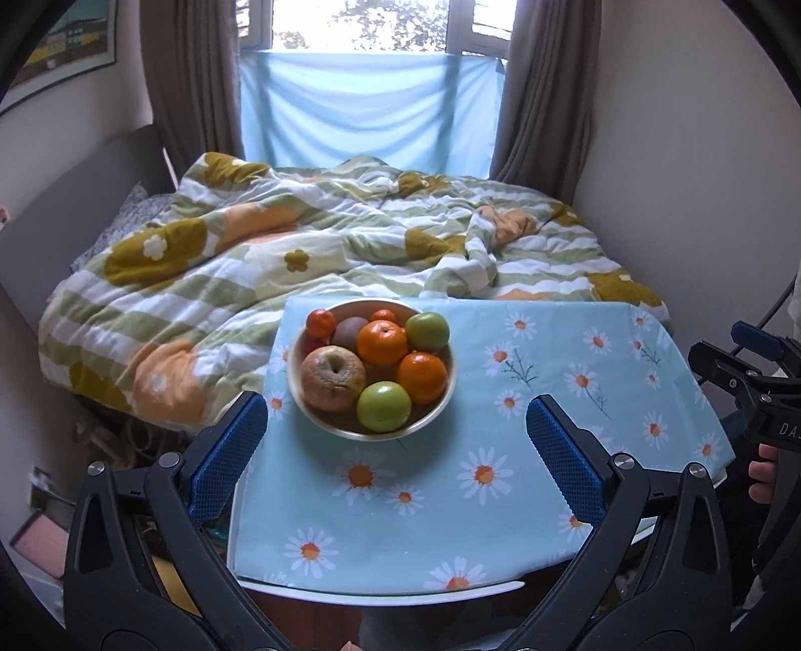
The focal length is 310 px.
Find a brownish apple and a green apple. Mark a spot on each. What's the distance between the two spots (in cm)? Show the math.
Brownish apple: pixel (332, 371), depth: about 30.5 cm
Green apple: pixel (385, 403), depth: about 29.3 cm
Offset in the image plane: about 6.1 cm
Depth offset = 30.5 - 29.3 = 1.2 cm
Total distance = sqrt(offset in the image plane^2 + depth offset^2) = sqrt(6.1^2 + 1.2^2) = 6.2 cm
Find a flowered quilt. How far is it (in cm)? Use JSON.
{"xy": [168, 322], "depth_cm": 60.4}
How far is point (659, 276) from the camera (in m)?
0.814
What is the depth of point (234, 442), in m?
0.082
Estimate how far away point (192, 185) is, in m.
0.848
